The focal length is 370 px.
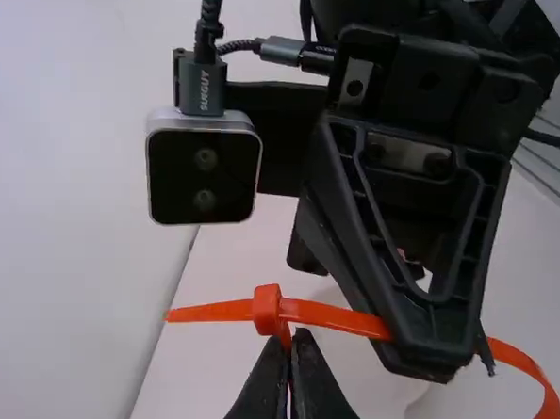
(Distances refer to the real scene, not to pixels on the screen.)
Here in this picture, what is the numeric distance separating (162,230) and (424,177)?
27.51 inches

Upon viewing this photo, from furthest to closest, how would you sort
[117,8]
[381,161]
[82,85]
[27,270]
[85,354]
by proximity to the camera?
1. [117,8]
2. [82,85]
3. [85,354]
4. [27,270]
5. [381,161]

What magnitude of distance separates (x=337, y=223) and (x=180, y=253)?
727 millimetres

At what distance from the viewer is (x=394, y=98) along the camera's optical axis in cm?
12.8

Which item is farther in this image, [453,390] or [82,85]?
[82,85]

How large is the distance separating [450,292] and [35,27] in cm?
70.9

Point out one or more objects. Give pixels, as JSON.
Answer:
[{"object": "orange cable tie", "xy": [267, 310]}]

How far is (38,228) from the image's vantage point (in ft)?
1.547

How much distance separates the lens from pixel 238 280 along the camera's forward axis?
67.2 cm

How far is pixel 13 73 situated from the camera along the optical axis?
50.8 centimetres

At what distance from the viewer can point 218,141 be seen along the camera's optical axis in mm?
133

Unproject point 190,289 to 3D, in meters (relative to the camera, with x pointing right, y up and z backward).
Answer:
(-0.169, -0.152, -0.700)

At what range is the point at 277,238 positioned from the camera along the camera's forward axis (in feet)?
2.454

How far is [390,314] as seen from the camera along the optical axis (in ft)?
0.261

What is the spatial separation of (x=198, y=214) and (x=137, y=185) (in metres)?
0.617

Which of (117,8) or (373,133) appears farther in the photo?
(117,8)

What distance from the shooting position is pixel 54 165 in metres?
0.528

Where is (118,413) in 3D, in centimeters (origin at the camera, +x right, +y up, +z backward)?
(-22.2, -28.1, -50.0)
